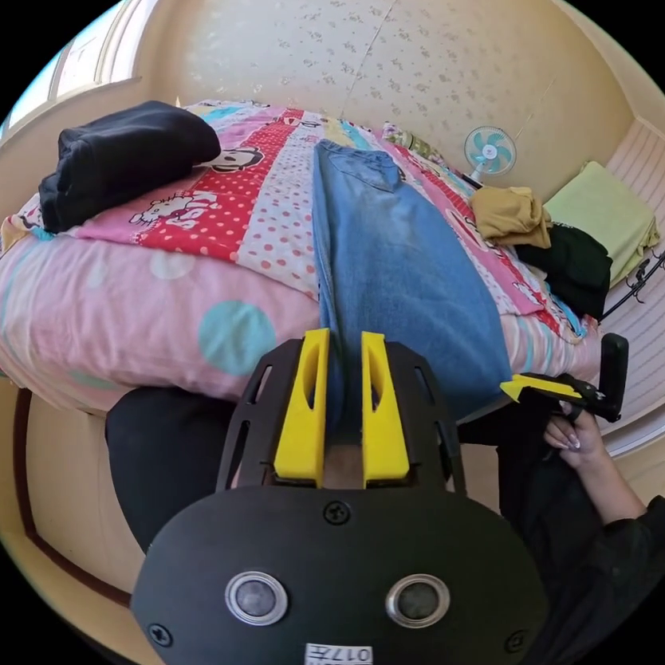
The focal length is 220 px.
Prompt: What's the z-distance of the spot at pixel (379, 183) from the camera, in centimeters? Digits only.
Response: 45.9

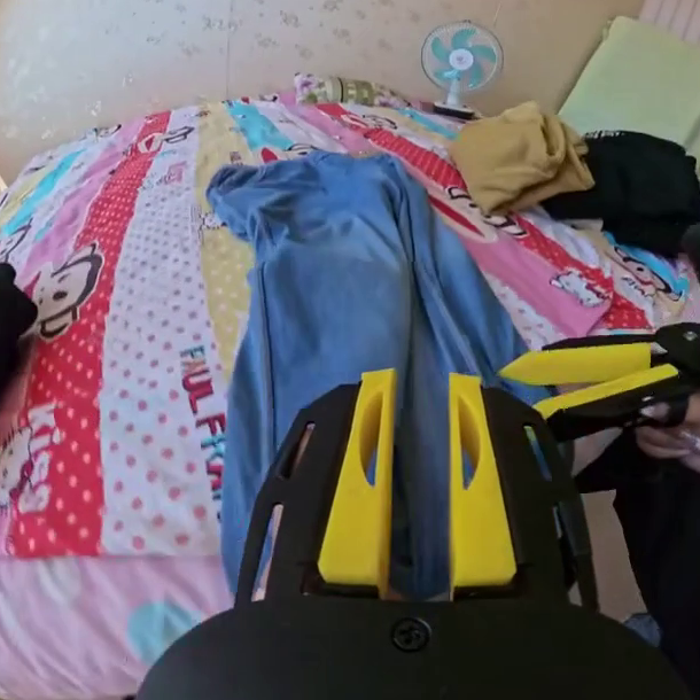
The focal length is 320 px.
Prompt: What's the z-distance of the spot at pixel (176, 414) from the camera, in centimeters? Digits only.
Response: 26.9

